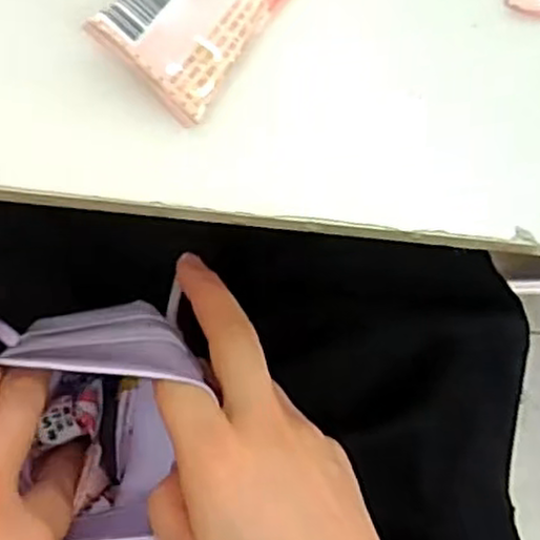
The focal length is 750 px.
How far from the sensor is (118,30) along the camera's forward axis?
0.210 meters

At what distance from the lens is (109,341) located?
294 mm

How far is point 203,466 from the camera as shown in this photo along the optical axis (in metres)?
0.259

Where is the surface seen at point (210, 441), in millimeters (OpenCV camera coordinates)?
(-21, 61, 263)

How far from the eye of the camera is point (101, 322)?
0.991 feet

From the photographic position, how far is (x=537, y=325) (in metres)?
1.021

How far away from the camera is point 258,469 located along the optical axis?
0.258 m

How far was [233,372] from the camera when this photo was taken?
28.6 centimetres

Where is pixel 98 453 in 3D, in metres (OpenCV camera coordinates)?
(-0.079, 0.084, 0.336)

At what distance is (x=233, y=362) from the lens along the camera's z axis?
0.287 meters

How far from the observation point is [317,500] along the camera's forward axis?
262mm

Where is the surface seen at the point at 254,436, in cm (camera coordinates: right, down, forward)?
(-0.6, 5.9, 26.4)
